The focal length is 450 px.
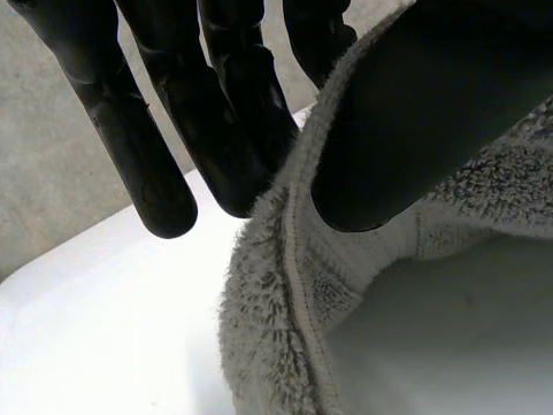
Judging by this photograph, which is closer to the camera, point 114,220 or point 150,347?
point 150,347

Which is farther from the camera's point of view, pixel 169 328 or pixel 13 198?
pixel 13 198

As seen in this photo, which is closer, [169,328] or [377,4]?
[169,328]

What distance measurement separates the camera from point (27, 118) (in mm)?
610

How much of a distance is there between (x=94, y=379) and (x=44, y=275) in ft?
0.953

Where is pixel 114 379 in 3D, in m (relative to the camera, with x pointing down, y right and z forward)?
(0.129, -0.121, 0.338)

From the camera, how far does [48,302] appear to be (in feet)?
1.662

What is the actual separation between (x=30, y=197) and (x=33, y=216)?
29 mm

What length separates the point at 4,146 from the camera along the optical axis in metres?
0.611

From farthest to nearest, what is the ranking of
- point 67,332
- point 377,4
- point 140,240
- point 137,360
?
point 377,4, point 140,240, point 67,332, point 137,360

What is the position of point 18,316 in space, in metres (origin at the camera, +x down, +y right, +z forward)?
(0.123, -0.288, 0.512)

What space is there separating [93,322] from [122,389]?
0.401 feet

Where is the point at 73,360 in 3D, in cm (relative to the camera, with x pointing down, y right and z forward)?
(13.1, -17.4, 38.7)

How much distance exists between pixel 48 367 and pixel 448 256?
0.346 meters

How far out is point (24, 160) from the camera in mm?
625

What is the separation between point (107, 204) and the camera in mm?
677

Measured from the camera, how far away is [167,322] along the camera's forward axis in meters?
0.373

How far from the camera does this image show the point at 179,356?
32.7 cm

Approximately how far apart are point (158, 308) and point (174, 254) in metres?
0.088

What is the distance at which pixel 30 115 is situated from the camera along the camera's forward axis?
61.0cm

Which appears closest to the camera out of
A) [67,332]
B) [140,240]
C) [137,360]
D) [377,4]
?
[137,360]

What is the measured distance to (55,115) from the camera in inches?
24.39

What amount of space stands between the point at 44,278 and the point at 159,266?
0.209 m
